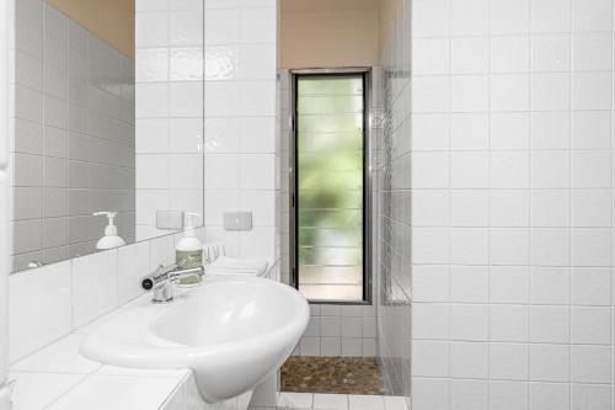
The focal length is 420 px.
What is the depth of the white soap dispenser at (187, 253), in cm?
133.9
